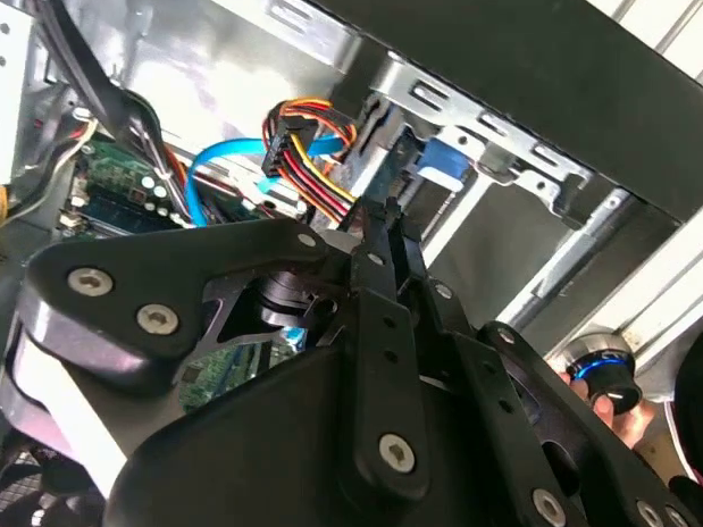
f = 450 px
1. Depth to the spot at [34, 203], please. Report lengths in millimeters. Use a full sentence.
The range from the camera to the spot at [34, 203] is 312 mm.
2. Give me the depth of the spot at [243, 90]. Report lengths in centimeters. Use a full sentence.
From the lens, the spot at [243, 90] is about 29.8 cm away.
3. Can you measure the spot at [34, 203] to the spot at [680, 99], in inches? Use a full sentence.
The estimated distance from the spot at [680, 99] to the spot at [34, 203] is 14.5 in.
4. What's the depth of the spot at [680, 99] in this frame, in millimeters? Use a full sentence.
Along the camera's viewing axis, the spot at [680, 99] is 135 mm out.
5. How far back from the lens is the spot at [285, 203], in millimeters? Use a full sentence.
The distance between the lens and the spot at [285, 203] is 334 mm.
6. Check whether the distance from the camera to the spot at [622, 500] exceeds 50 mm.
yes
